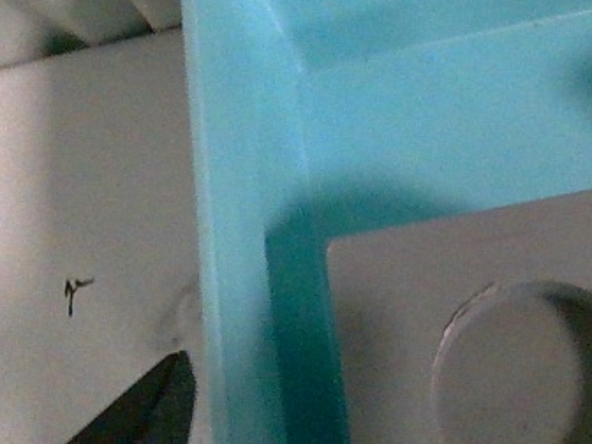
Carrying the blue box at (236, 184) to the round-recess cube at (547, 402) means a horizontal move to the right in the frame.
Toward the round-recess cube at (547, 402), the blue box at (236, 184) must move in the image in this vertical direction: down.
